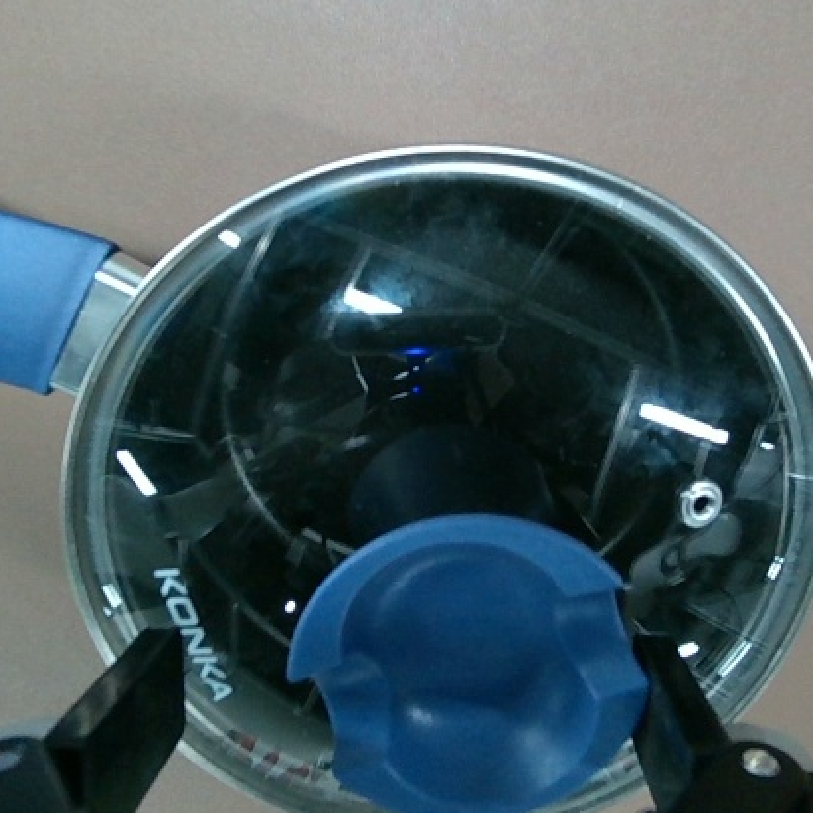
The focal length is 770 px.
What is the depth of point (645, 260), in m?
0.161
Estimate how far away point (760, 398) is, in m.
0.166
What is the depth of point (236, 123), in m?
0.225
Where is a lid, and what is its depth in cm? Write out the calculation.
Position in the image: (511, 327)
Endpoints: (74, 571), (808, 363)
Span in pixels = √((808 − 74)² + (571 − 363)²) = 763 px
Actual span ≈ 16.8 cm
Depth = focal length × actual span / span in pixels = 770 × 16.8 / 763 = 17.0 cm
